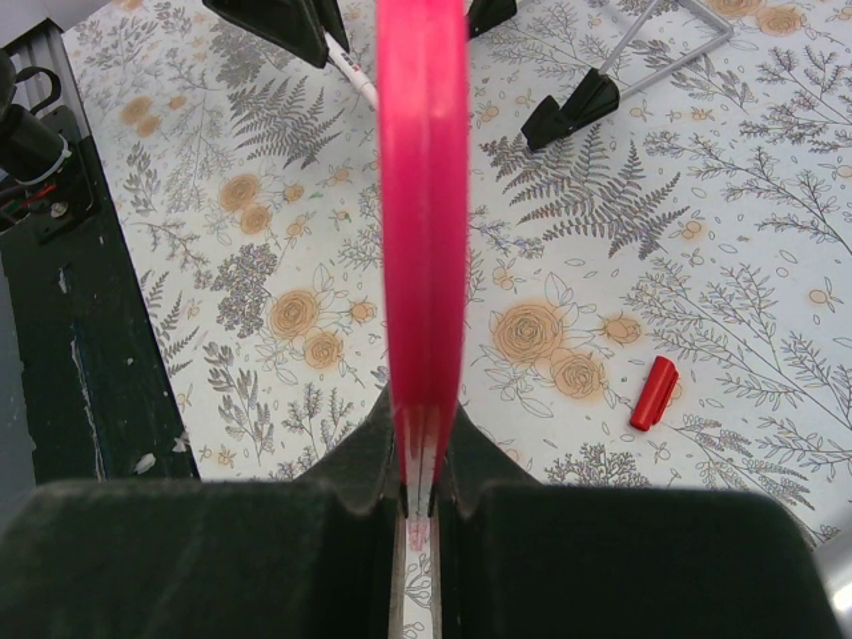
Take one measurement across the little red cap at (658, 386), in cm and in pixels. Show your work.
Physical size ≈ 4.3 cm
Opposite edges: (641, 431), (670, 359)
Size in the image = √((670 − 641)² + (431 − 359)²) = 78 px
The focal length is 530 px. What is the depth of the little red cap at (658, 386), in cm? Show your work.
Distance from the camera = focal length × physical size / size in the image = 530 × 4.3 / 78 = 29.2 cm
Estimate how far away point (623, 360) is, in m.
0.31
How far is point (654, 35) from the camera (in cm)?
40.4
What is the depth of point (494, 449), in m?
0.10
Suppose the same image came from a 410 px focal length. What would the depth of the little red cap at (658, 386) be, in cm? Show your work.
Distance from the camera = focal length × physical size / size in the image = 410 × 4.3 / 78 = 22.6 cm
